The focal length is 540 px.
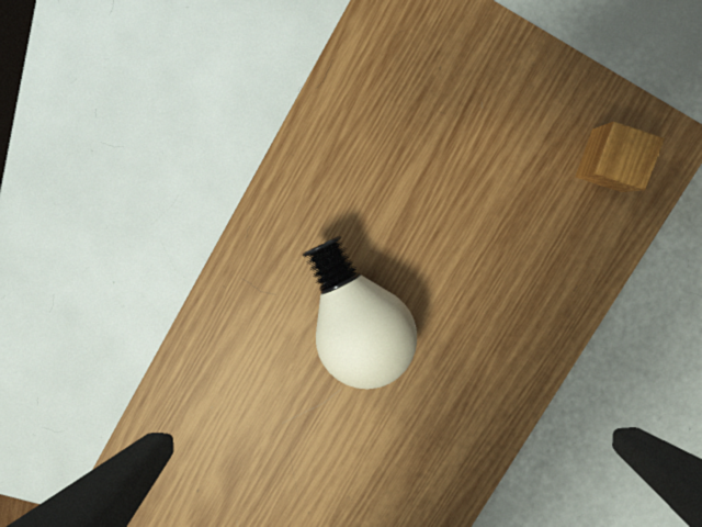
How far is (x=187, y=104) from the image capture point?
13.22 inches

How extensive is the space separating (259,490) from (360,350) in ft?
0.462

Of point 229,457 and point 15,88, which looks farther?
point 15,88

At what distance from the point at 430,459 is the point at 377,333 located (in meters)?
0.117

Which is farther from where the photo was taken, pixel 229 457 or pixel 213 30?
pixel 229 457

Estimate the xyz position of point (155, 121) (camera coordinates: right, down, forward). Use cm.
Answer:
(-12.3, -8.9, 33.7)

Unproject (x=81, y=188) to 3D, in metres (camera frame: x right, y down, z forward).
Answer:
(-0.171, -0.048, 0.342)

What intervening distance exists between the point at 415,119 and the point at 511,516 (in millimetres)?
265

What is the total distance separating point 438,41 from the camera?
32.7 centimetres

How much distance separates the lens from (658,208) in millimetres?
333

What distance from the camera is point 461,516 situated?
1.161 ft

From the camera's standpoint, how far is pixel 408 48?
328 mm

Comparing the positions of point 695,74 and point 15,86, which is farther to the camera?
point 15,86

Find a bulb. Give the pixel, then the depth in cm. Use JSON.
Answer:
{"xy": [359, 323], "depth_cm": 28.7}

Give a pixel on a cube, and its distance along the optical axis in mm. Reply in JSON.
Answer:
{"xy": [620, 157], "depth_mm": 301}

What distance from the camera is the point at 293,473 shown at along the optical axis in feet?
1.161

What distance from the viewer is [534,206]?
334 millimetres

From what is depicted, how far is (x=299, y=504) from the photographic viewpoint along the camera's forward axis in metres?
0.356

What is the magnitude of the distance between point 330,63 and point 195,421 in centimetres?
24.4
